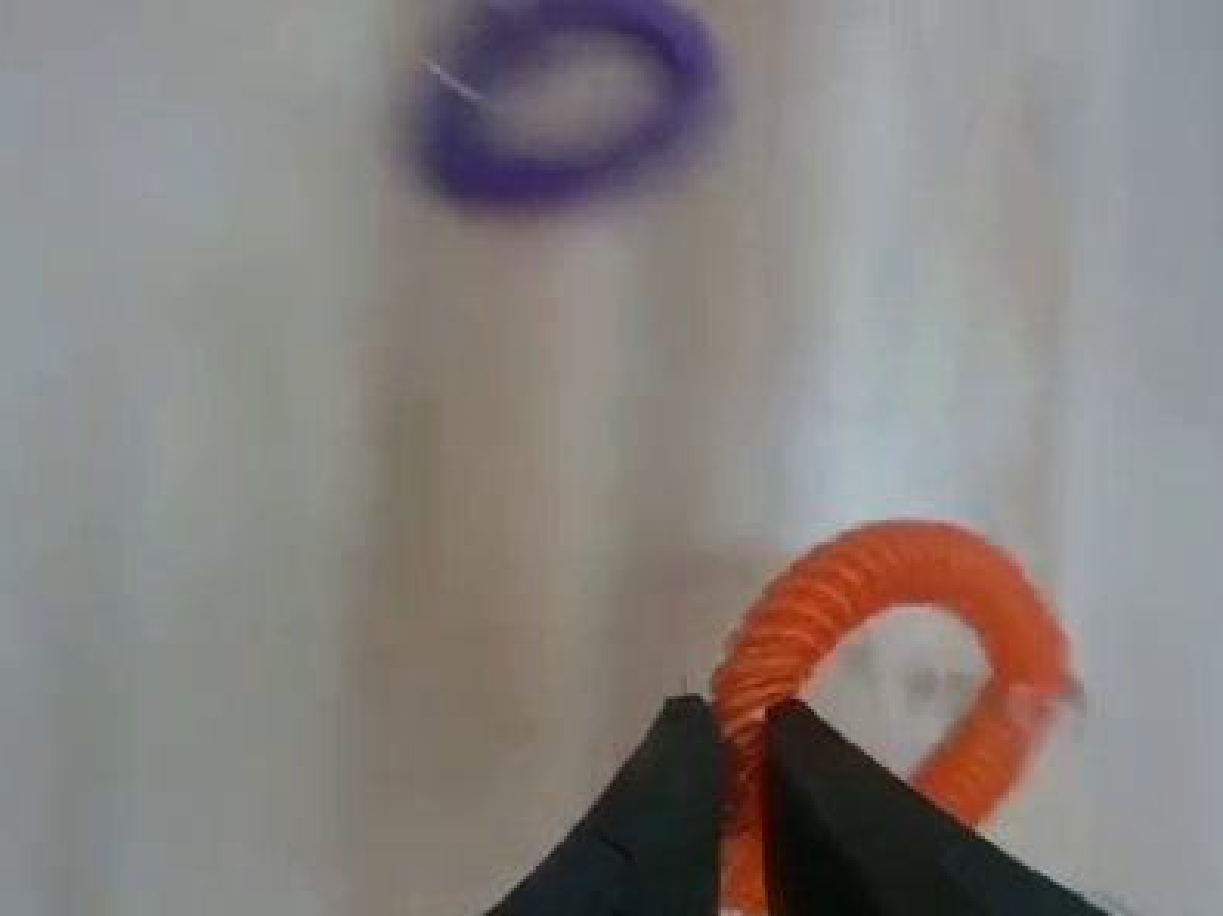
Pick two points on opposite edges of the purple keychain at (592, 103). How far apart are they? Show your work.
Physical span ≈ 5.4 cm
Endpoints: (422, 103), (713, 103)
Apparent span = 713 - 422 = 291 px
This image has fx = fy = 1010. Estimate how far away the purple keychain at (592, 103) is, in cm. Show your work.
Depth = focal length · physical span / apparent span = 1010 · 5.4 / 291 = 18.7 cm
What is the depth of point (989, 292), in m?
0.19
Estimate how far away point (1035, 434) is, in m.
0.19
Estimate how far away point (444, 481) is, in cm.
18.4
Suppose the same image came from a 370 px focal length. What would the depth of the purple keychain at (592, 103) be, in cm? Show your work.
Depth = focal length · physical span / apparent span = 370 · 5.4 / 291 = 6.9 cm
